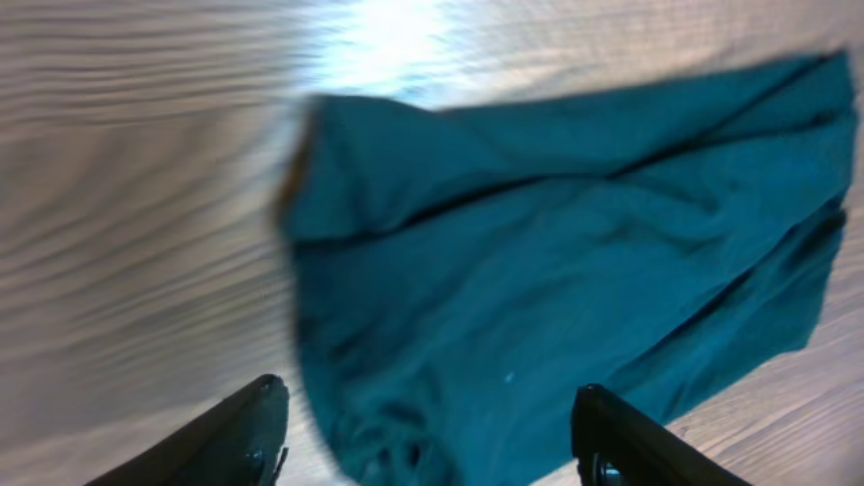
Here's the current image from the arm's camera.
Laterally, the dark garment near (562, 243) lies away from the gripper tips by 62 millimetres to the right.
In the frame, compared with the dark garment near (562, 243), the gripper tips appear lower.
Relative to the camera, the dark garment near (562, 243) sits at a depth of 209 millimetres.
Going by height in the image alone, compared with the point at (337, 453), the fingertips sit higher.
